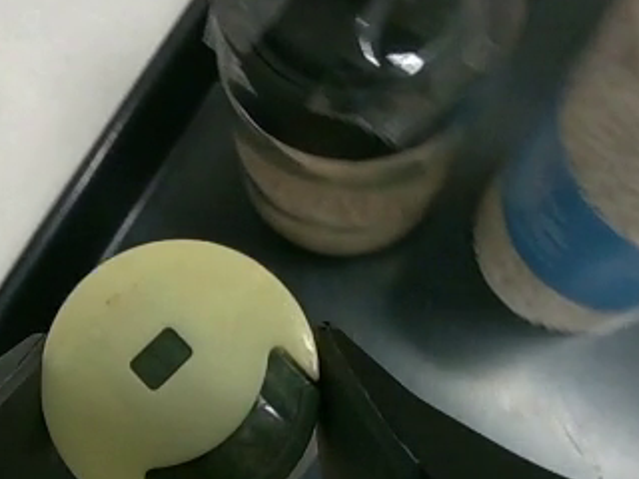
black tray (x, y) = <170, 160>
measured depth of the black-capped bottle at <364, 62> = 156 mm.
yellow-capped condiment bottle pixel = <176, 406>
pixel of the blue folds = Not in frame.
